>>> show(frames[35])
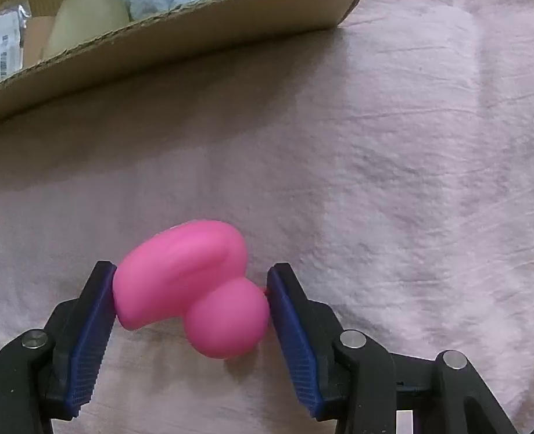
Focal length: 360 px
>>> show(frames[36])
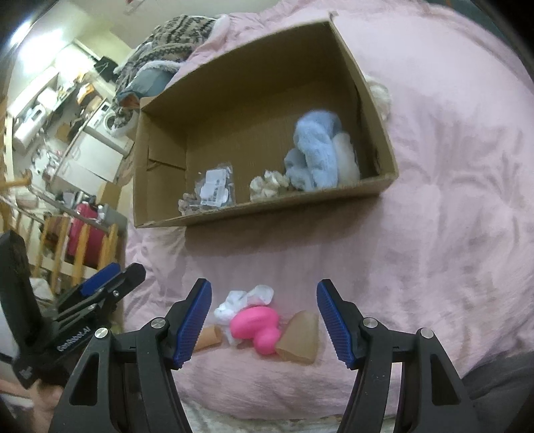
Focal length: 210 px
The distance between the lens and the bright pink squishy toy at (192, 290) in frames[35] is 10 centimeters.
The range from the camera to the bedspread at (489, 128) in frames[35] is 12 centimeters.
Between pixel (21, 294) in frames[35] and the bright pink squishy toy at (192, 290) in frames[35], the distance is 14 centimeters.
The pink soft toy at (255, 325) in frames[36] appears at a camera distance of 16 centimeters.
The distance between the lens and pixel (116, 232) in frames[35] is 16 centimeters.
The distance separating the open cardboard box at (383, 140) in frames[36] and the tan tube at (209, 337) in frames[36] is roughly 25 centimeters.
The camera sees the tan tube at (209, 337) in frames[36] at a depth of 20 centimeters.
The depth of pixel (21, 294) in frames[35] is 17 centimeters.
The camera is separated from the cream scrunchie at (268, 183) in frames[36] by 21 centimeters.
